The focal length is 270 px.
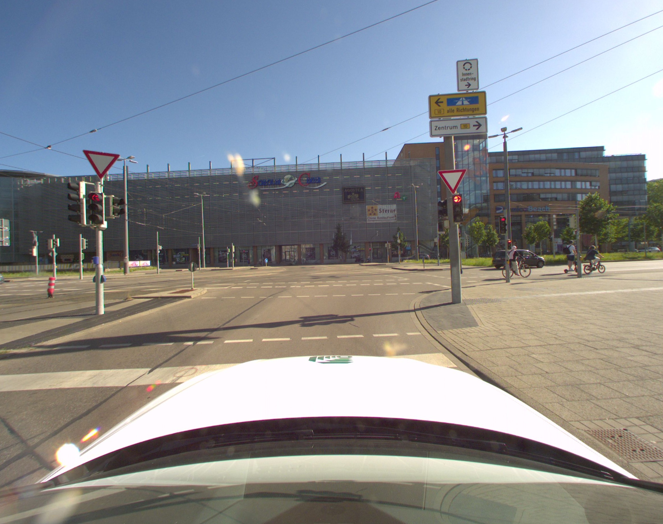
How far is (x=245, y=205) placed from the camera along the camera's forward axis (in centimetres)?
6305

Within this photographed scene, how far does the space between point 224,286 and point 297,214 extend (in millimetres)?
51030

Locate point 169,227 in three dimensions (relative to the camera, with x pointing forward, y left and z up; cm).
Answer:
(6407, 3949, 845)

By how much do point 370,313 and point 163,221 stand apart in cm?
7240

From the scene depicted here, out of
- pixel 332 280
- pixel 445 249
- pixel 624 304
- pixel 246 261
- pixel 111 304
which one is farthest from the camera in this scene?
pixel 445 249

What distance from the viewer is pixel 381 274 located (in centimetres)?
1897

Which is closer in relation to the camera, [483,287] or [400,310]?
[400,310]

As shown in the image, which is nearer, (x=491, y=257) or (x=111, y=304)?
(x=111, y=304)

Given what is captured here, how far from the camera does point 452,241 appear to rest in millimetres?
54223

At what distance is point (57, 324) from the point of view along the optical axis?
603cm

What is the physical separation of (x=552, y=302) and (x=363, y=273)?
13.9 m

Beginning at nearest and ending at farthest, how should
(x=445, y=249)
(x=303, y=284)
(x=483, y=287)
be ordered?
(x=483, y=287) → (x=303, y=284) → (x=445, y=249)

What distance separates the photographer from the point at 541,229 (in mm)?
44670

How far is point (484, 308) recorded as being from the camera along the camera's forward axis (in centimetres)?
701

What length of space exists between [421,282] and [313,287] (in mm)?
5673

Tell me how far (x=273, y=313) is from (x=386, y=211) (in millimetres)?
57995

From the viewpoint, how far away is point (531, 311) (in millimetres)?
6373

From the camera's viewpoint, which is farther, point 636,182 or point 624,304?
point 636,182

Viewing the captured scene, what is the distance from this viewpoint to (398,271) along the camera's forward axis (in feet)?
72.0

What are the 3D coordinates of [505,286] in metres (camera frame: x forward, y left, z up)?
(11.18, -7.17, -0.99)

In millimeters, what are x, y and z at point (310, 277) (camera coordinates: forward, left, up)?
(17576, 1404, -1012)

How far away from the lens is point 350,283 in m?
14.1

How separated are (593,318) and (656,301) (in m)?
3.06
